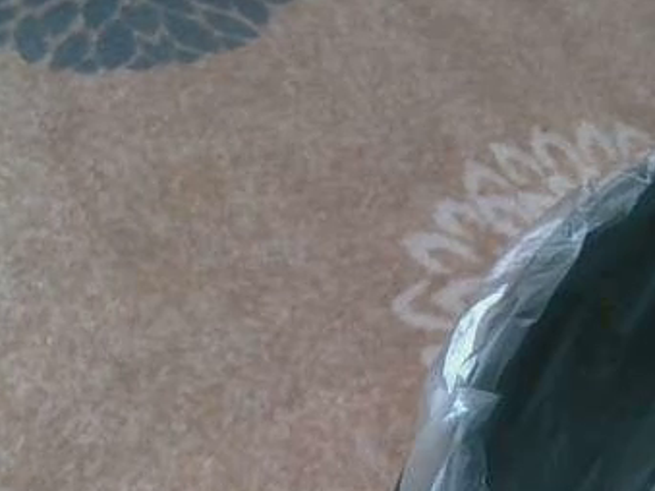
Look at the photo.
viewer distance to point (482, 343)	0.16m.
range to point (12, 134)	0.60m.
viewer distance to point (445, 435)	0.15m.
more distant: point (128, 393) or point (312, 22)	Point (312, 22).
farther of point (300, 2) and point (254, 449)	Point (300, 2).
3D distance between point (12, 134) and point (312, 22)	0.28m.
